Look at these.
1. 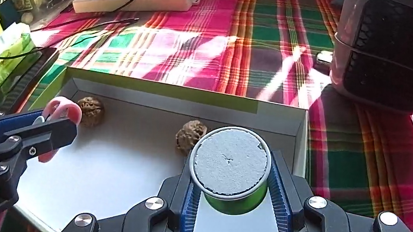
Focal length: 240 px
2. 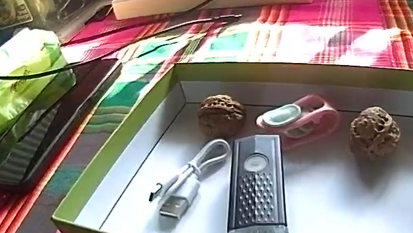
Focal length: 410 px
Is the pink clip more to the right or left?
right

